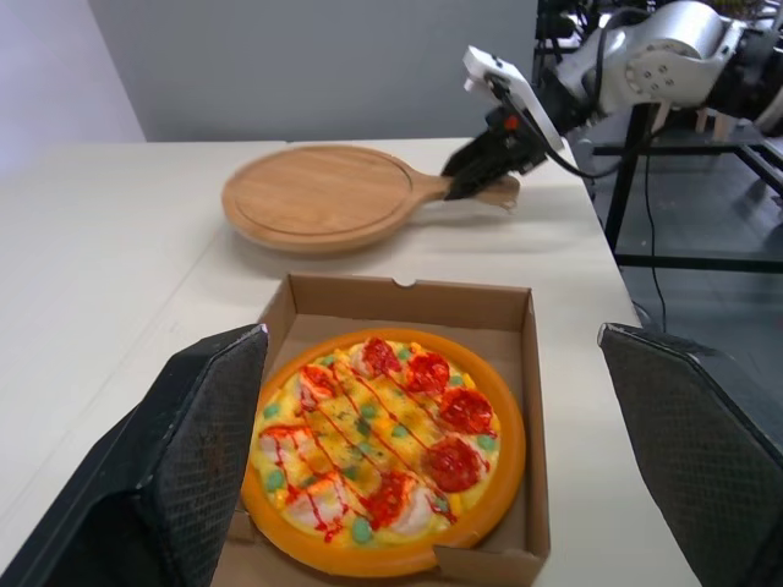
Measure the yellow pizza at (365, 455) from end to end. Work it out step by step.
Physical span ≈ 13.6 cm
Endpoints: (289, 522), (462, 371)
Span in the image = √((462 − 289)² + (522 − 371)²) = 230 px
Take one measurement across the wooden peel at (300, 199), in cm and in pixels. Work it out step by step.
Physical span ≈ 22.5 cm
Endpoints: (223, 199), (441, 199)
Span in the image = 441 − 223 = 218 px
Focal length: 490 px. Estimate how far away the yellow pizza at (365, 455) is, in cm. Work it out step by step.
Depth = focal length × physical span ÷ span in the image = 490 × 13.6 ÷ 230 = 29.0 cm
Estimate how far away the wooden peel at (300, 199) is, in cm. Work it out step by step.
Depth = focal length × physical span ÷ span in the image = 490 × 22.5 ÷ 218 = 50.6 cm
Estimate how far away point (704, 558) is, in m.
0.070
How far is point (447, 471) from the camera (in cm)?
25.7
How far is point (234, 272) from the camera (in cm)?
47.4
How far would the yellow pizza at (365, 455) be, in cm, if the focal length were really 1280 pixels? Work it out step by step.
Depth = focal length × physical span ÷ span in the image = 1280 × 13.6 ÷ 230 = 75.7 cm
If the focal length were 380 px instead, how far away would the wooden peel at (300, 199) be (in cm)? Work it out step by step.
Depth = focal length × physical span ÷ span in the image = 380 × 22.5 ÷ 218 = 39.2 cm
